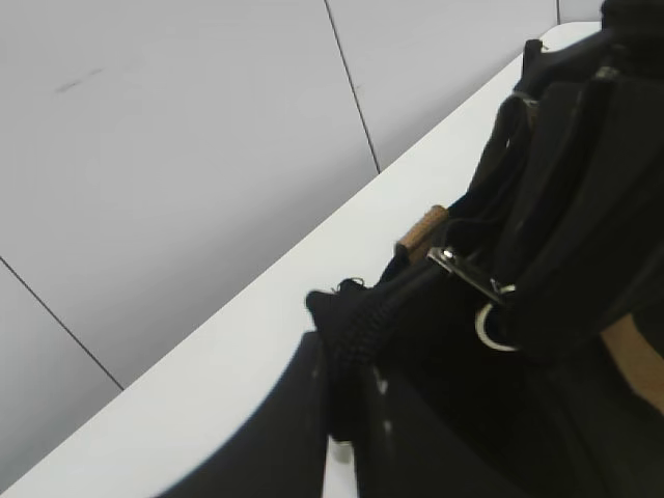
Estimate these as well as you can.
Work out whether the spot at (164, 111) or the spot at (457, 100) is the more distant one. Answer: Looks like the spot at (457, 100).
Would you say the spot at (57, 350) sits under 140 cm away from the camera? Answer yes or no. Answer: yes
For the log: distance between the spot at (57, 350) and the spot at (457, 100)? Answer: It comes to 67.0 cm.
Quick one: depth of the spot at (245, 342)? Answer: Its depth is about 45.8 cm.
What is the direct line distance between the spot at (102, 352) and the spot at (245, 342)? Answer: Around 22.9 cm, point to point.
distance camera the spot at (301, 417) Answer: Estimated at 8.1 cm.
Report the depth value at the spot at (100, 112). Answer: The spot at (100, 112) sits about 51.2 cm away.
